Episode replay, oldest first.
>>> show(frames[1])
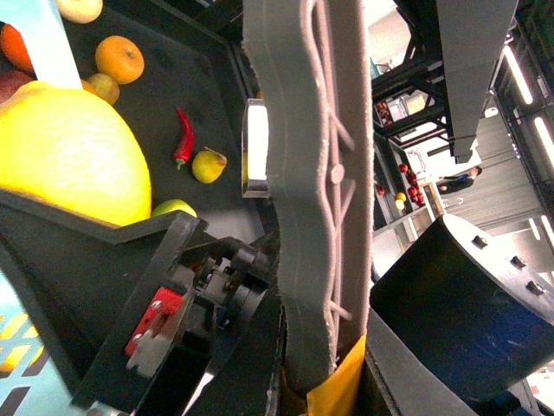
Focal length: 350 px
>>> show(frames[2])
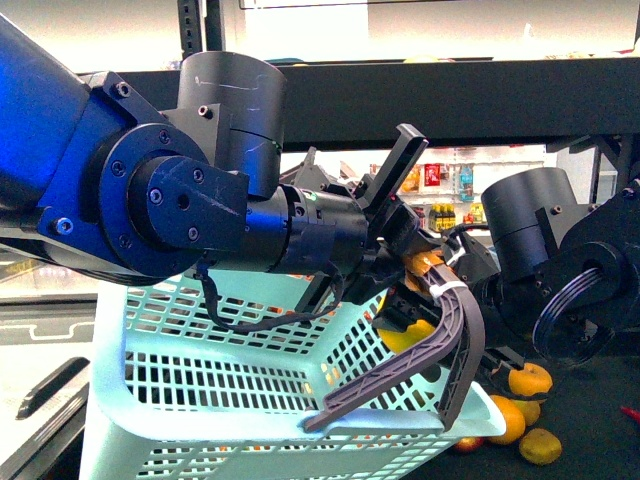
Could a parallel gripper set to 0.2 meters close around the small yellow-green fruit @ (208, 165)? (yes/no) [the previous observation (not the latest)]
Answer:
Yes
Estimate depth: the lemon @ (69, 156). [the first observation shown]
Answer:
Roughly 0.119 meters.
